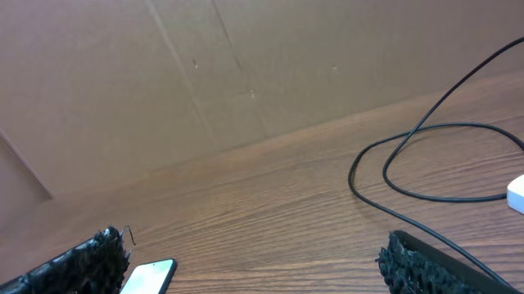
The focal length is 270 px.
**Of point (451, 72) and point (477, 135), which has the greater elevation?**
point (451, 72)

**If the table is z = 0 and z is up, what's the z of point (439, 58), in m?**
~0.064 m

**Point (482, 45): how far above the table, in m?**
~0.062 m

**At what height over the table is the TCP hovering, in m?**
~0.190 m

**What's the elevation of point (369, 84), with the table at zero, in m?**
~0.054 m

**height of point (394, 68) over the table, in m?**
~0.072 m

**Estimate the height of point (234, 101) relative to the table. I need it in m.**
~0.115 m

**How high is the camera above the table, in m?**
~0.257 m

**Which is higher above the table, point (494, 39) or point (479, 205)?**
point (494, 39)

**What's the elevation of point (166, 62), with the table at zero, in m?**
~0.254 m

